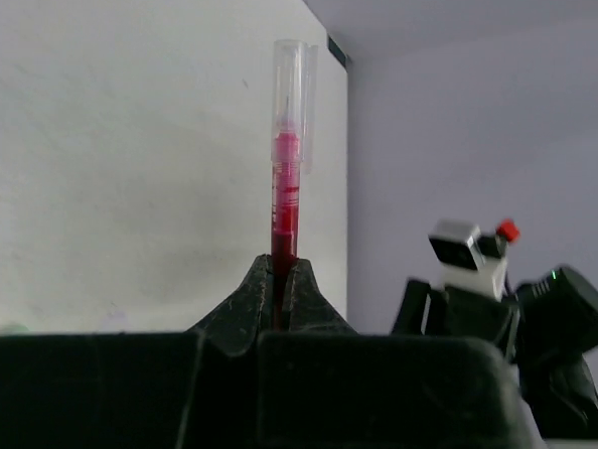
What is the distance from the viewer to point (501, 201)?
77.8 centimetres

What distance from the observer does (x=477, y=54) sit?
0.814 m

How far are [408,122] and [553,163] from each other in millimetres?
297

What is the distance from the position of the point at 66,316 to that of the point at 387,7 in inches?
26.46

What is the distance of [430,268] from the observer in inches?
32.86

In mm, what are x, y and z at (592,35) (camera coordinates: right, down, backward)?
(548, -353, -727)

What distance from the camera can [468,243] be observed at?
0.332 m

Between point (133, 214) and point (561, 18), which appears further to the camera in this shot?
point (561, 18)

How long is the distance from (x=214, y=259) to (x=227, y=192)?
86mm

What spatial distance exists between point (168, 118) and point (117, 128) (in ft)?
0.216

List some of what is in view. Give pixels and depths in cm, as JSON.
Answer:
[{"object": "red pen", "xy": [284, 193], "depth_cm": 13.6}]

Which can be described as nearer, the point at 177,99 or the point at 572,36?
the point at 177,99

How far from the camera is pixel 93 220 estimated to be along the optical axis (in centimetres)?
33.8

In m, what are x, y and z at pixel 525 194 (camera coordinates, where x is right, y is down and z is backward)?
(0.439, -0.058, -0.760)

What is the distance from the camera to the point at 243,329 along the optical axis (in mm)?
81

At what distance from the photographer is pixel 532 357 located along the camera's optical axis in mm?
362

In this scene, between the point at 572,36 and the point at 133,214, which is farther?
the point at 572,36

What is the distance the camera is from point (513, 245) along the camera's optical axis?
76.4 centimetres
